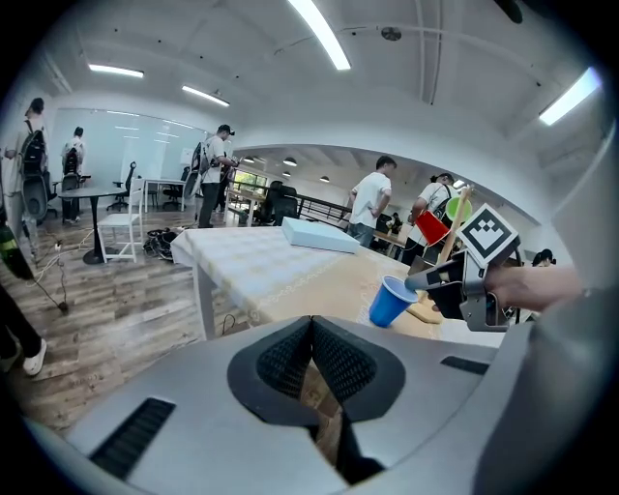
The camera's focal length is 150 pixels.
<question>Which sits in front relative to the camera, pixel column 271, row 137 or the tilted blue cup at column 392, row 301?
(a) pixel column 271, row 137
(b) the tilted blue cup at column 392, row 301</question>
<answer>b</answer>
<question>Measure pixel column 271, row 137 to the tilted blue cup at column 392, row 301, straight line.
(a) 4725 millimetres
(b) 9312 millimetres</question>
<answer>a</answer>
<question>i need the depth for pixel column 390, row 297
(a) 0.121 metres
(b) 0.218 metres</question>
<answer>b</answer>
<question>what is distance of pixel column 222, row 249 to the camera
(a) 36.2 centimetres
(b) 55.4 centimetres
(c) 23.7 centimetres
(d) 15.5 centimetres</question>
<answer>a</answer>
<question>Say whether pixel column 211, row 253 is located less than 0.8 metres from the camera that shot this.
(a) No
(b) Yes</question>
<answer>b</answer>
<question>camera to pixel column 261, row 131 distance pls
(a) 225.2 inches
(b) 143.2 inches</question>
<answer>b</answer>
